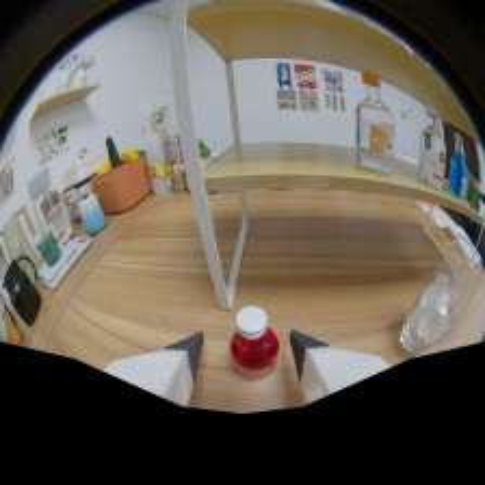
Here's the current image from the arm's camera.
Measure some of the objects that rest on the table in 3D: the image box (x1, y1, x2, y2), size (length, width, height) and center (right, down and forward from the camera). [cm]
1. red bottle with white cap: [232, 305, 279, 381]; [3.3, 2.8, 9.8]; [0.9, 8.7, 12.4] cm

